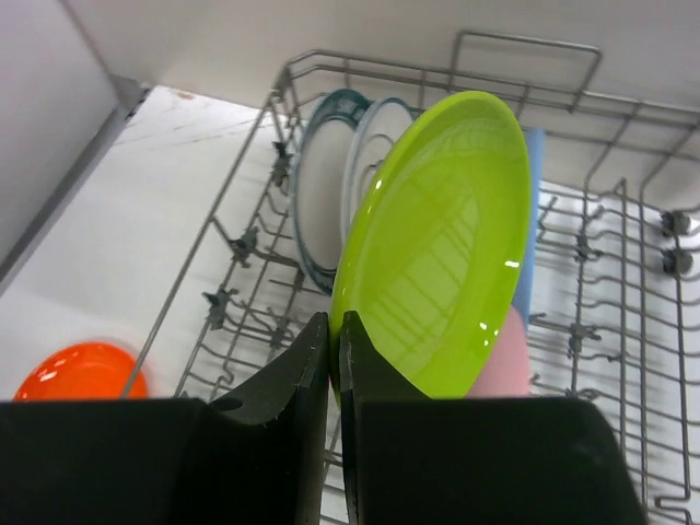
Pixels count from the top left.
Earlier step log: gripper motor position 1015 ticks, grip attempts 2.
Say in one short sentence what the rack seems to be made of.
The rack seems to be made of metal wire.
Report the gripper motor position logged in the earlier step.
1015 ticks
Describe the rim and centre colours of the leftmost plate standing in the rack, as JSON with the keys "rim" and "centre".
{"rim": "dark teal", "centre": "white"}
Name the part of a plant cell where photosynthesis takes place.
The chloroplast
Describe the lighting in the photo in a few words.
Bright, with glossy reflections
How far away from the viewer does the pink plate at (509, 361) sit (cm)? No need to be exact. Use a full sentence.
In this image, the depth of the pink plate at (509, 361) is roughly 26 cm.
